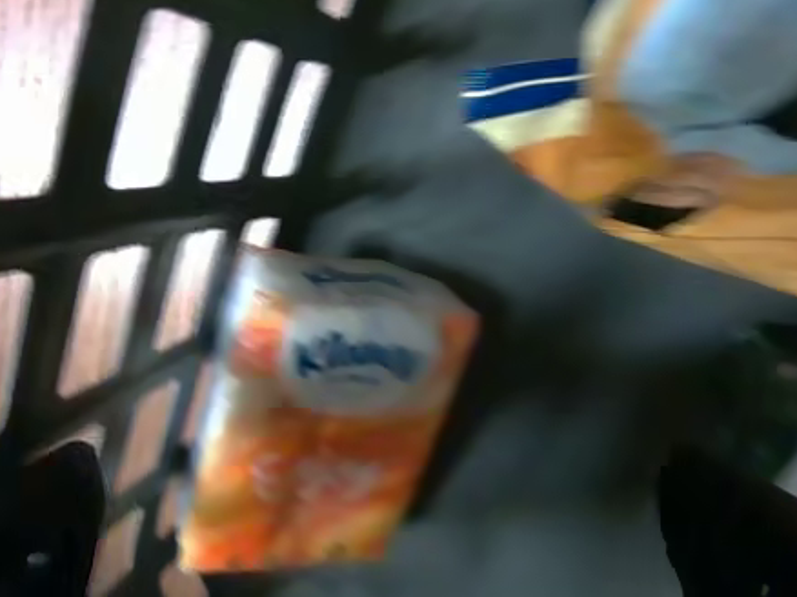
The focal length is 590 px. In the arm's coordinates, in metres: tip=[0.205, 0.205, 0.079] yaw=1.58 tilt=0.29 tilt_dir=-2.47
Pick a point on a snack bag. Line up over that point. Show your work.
Snack bag: at (346, 332)
Where the gripper would land: (396, 396)
Offset right in the picture ≈ -0.009 m
Offset up in the picture ≈ 0.016 m
Picture right, in the arm's axes = (cos(yaw), sin(yaw)) = (cos(1.58), sin(1.58)) = (-0.009, 1.000)
Picture up, in the arm's axes = (-sin(yaw), cos(yaw)) = (-1.000, -0.009)
Move = offset right * picture right + offset up * picture up = -0.009 * (-0.009, 1.000) + 0.016 * (-1.000, -0.009) = (-0.016, -0.009) m
New position = tip + move = (0.205, 0.205) + (-0.016, -0.009) = (0.189, 0.196) m
Length of the move = sqrt((-0.016)^2 + (-0.009)^2) = 0.018 m
Lined up before the move (within 0.02 m)? 0.018 < 0.02, so yes
